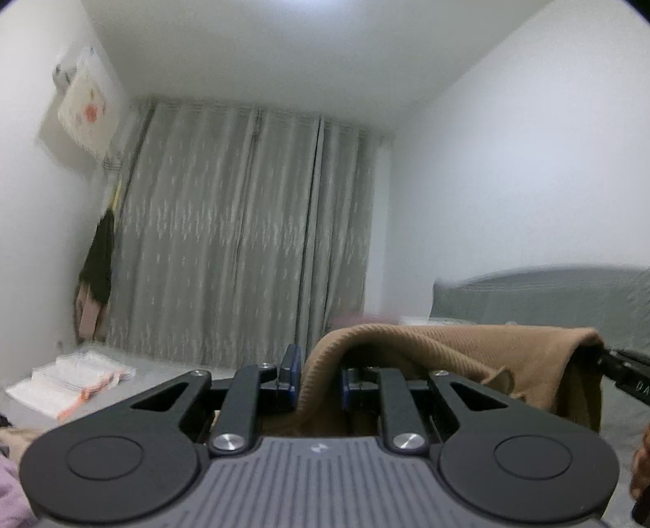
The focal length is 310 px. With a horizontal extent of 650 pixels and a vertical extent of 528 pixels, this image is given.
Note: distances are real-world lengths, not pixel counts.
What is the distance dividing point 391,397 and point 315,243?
97.51 inches

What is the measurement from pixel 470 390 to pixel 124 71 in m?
3.271

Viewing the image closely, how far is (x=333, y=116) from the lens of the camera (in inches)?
104.76

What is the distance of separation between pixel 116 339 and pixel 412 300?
7.931 feet

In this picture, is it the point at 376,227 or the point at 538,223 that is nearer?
the point at 538,223

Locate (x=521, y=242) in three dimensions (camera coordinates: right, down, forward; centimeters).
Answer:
(91.6, -11.1, 121.4)

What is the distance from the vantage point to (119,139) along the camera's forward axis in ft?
7.057

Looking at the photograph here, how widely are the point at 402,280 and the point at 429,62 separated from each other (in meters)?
1.728

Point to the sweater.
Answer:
(450, 349)

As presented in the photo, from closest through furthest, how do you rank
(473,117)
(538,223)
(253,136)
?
(538,223) → (473,117) → (253,136)

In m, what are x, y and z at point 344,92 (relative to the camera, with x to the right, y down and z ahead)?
(0.175, -1.495, 2.353)

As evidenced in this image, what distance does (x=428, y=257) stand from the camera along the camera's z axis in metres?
1.983

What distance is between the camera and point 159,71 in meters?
2.053

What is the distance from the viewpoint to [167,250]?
226.3cm

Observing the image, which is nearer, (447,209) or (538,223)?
(538,223)

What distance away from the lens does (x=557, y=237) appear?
1.005 metres

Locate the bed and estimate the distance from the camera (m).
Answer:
(553,292), 0.807 m

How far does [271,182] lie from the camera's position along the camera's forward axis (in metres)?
2.466

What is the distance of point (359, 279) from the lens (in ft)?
8.674
